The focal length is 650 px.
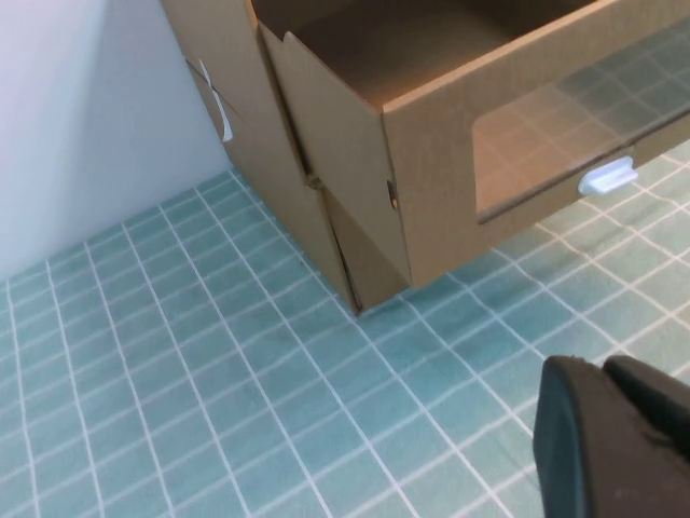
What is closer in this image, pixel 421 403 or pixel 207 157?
pixel 421 403

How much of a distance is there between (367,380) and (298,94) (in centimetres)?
22.2

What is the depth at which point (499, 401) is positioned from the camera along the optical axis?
17.87 inches

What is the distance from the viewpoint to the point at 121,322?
63.0 centimetres

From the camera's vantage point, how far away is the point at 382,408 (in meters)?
0.475

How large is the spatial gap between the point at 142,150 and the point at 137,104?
54mm

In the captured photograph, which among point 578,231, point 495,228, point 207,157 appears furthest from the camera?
point 207,157

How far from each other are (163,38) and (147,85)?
2.09 inches

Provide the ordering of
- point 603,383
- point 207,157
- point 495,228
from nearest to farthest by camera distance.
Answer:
point 603,383, point 495,228, point 207,157

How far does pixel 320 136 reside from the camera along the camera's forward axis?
391 mm

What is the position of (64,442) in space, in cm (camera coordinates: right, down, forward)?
(-22.9, 14.3, 53.4)

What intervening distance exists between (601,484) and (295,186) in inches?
17.43

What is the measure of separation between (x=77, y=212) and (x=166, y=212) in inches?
3.89

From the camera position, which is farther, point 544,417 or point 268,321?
point 268,321

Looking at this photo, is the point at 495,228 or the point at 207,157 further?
the point at 207,157

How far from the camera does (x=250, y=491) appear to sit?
455 millimetres

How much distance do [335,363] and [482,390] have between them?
0.388 ft

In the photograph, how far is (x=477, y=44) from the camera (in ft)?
1.878

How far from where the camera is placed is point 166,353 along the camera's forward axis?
0.580m

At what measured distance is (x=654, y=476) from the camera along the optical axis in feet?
0.261

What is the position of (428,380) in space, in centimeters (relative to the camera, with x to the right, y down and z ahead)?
(6.0, 8.4, 48.3)

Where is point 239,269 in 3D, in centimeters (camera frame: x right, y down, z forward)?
(-10.5, 0.3, 64.1)

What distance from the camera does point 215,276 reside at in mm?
641
